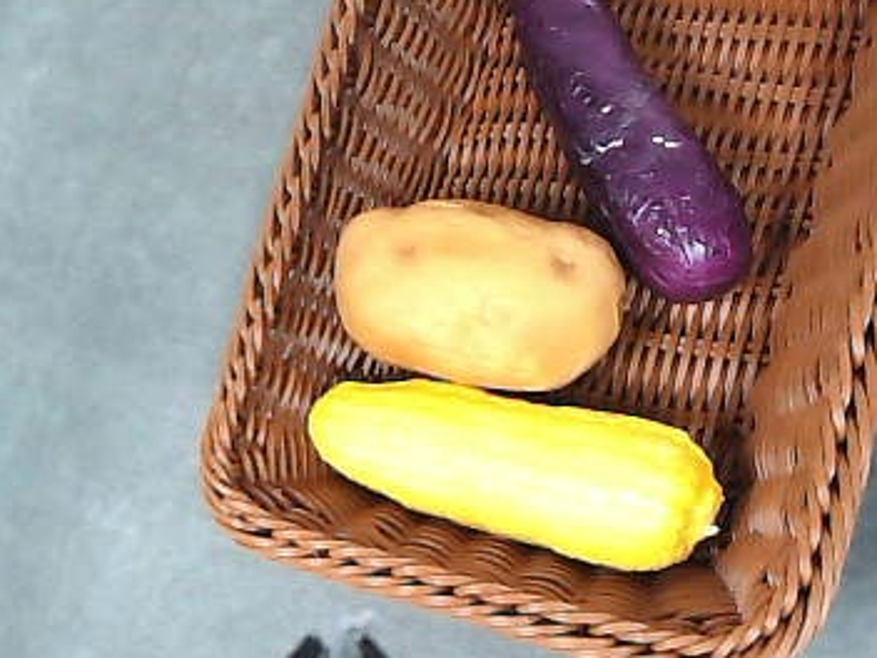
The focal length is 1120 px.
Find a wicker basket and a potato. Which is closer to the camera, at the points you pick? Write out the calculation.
Wicker basket: at (285, 325), depth ~ 37.4 cm
Potato: at (479, 295), depth ~ 33.3 cm
Compare the depths: 33.3 < 37.4
Answer: potato
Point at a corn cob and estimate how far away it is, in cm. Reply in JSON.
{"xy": [519, 474], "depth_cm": 33.7}
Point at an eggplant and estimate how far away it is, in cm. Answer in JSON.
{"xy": [624, 110], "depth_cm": 34.4}
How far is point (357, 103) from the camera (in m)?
0.382
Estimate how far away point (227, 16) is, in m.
0.476
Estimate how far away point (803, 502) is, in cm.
29.5
